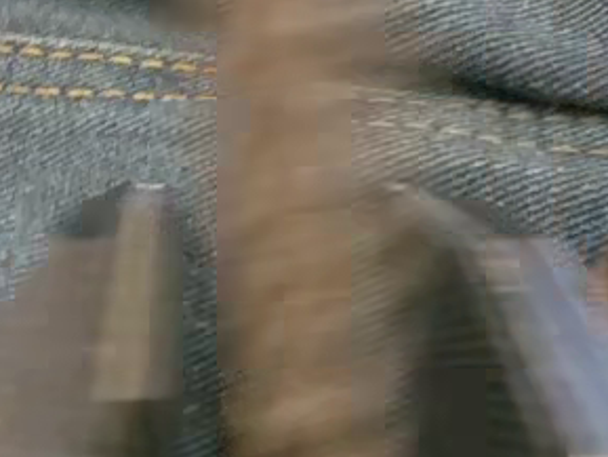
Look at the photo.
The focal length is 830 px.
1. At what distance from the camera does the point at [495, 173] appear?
102 mm
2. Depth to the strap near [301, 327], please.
86 mm
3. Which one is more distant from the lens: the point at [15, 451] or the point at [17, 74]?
The point at [17, 74]
